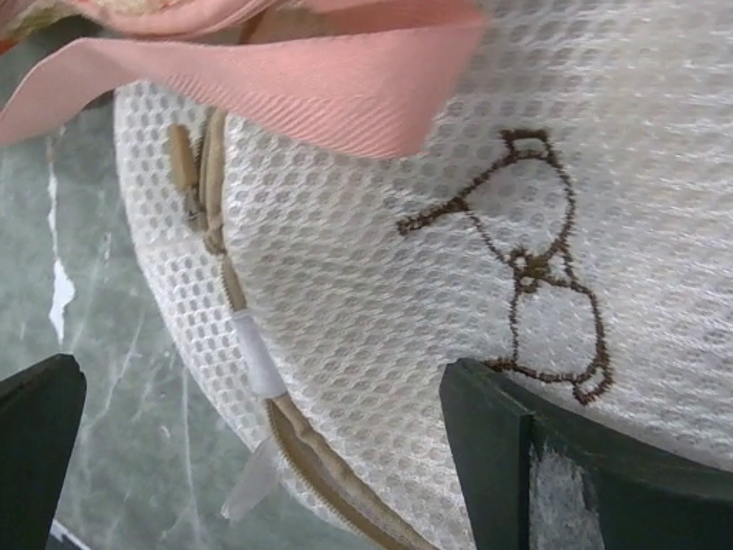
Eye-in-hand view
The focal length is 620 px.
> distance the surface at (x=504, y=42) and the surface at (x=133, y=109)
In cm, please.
around 10.5 centimeters
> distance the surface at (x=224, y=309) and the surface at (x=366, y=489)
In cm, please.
around 6.3 centimeters
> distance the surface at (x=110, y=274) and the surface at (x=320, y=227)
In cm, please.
around 11.8 centimeters
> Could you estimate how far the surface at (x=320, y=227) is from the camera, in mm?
around 146 millimeters
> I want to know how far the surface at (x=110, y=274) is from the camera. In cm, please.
around 22.5 centimeters
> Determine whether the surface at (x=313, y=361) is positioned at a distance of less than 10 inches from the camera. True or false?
true
